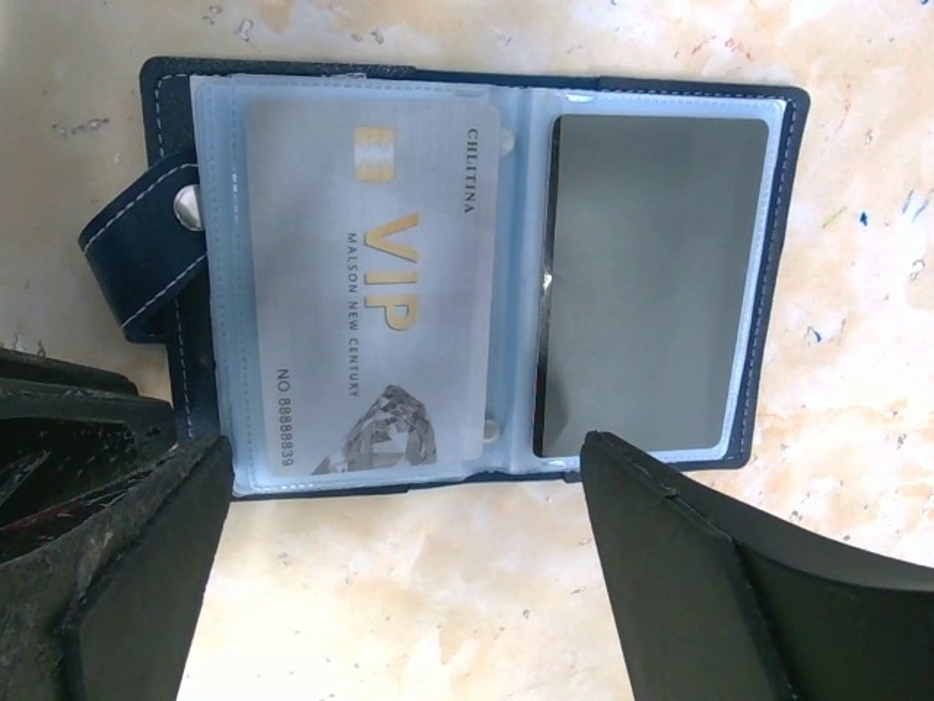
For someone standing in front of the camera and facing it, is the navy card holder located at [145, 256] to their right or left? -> right
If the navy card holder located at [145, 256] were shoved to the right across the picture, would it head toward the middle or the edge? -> the middle
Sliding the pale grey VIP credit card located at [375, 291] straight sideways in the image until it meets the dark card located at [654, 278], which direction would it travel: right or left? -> right
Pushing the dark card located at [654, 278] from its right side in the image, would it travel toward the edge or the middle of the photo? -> the middle
